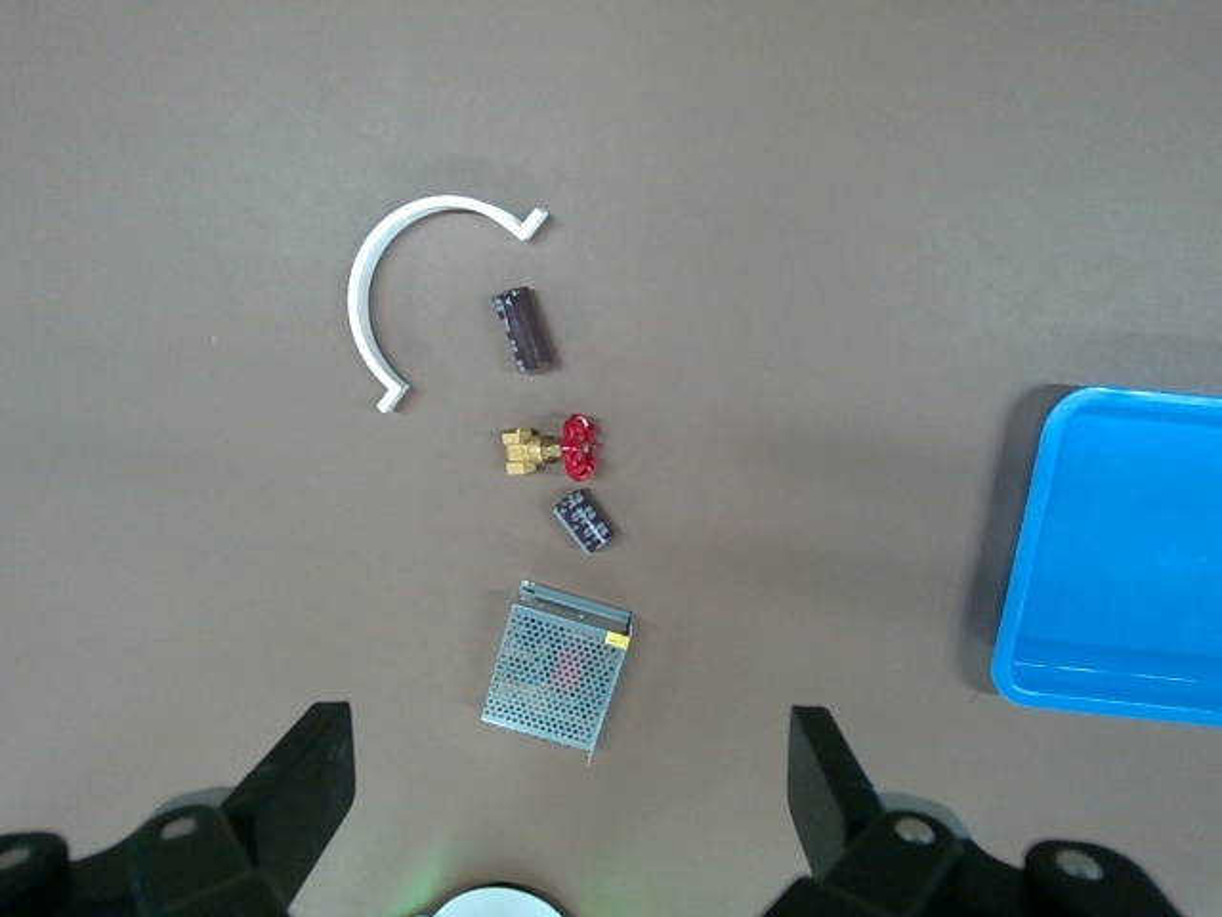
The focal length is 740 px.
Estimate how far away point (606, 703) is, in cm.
60.8
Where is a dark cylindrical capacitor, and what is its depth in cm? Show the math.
Location: (516, 306)
Opposite edges: (509, 289), (539, 370)
Size in pixels = √((539 - 509)² + (370 - 289)²) = 86 px
True size ≈ 6.4 cm
Depth = focal length · true size / size in pixels = 740 · 6.4 / 86 = 55.1 cm
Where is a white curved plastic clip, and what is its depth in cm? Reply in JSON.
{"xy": [422, 209], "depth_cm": 55.5}
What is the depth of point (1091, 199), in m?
0.551
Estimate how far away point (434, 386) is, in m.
0.599
